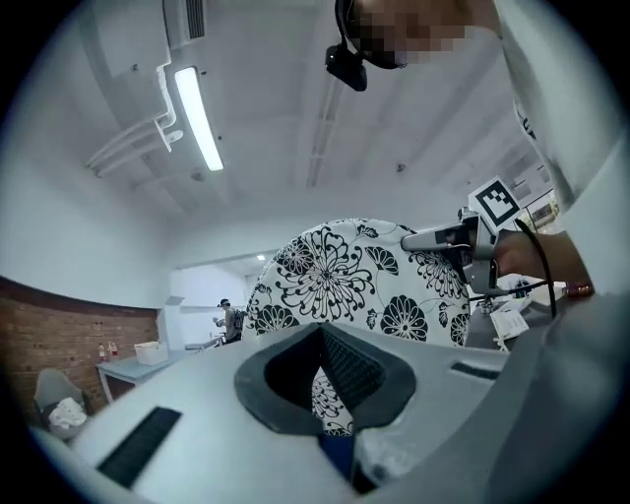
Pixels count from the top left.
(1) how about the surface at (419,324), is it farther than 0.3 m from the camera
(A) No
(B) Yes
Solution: A
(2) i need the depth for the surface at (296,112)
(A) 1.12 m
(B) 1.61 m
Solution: B
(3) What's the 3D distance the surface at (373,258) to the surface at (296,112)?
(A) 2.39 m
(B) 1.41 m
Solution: A
